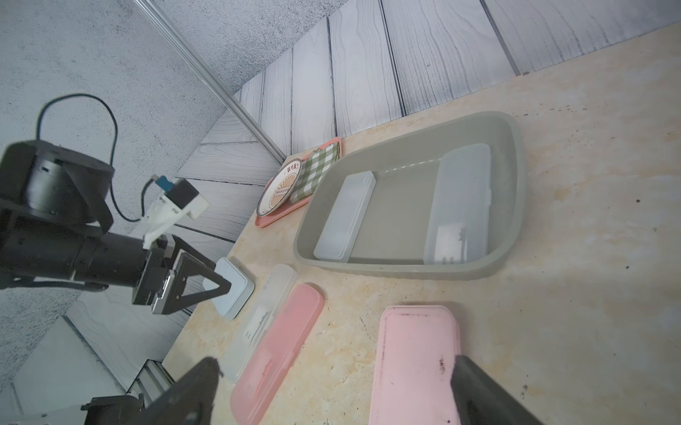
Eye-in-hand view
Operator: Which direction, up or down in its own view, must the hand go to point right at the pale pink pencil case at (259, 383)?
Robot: down
